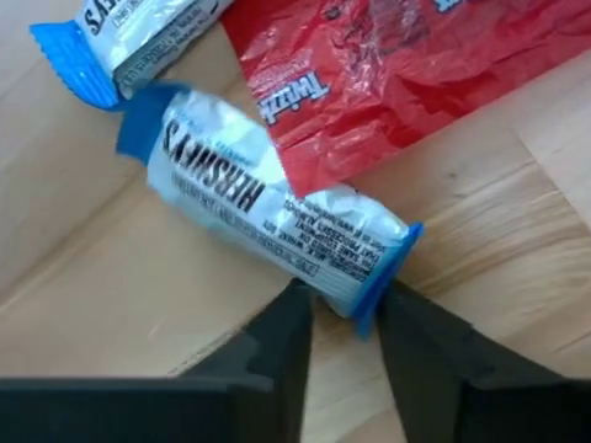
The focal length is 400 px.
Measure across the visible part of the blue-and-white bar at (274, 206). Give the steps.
Physical span ~ 8.5 cm
Endpoints: (123, 112), (392, 280)
Span in the image = sqrt((392 - 123)**2 + (280 - 112)**2) = 317 px
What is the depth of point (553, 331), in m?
0.100
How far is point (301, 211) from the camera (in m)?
0.096
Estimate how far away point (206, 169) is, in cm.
10.0
